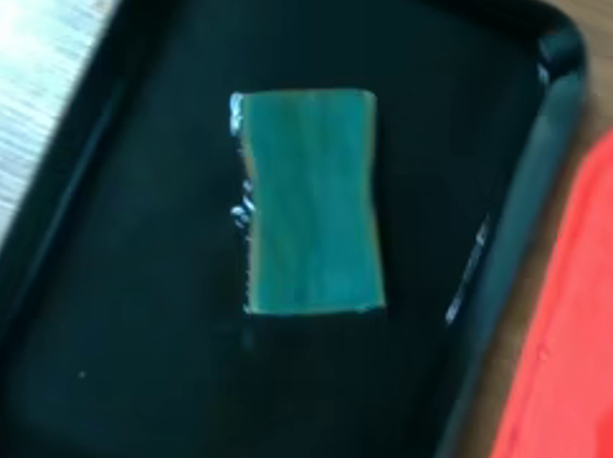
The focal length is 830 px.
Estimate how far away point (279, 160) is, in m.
0.336
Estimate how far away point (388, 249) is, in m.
0.363
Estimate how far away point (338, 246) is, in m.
0.335
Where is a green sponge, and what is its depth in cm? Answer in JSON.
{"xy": [302, 127], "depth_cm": 33.8}
